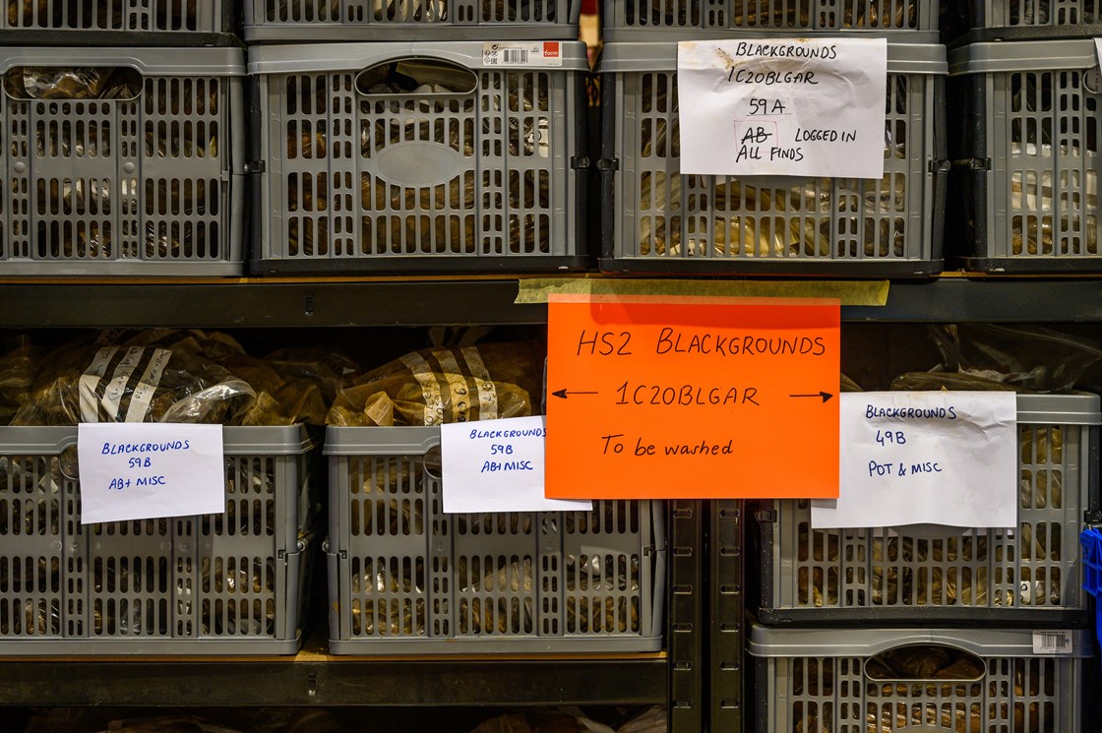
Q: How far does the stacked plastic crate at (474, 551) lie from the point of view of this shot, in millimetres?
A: 1237 millimetres.
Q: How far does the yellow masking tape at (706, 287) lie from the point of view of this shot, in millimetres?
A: 1227 millimetres.
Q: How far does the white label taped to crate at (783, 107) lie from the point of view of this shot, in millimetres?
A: 1183 millimetres.
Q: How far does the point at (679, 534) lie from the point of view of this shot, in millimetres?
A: 1246 millimetres.
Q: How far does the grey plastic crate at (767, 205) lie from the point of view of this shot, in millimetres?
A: 1206 millimetres.
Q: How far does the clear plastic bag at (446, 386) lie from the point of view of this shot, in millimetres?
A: 1263 millimetres.
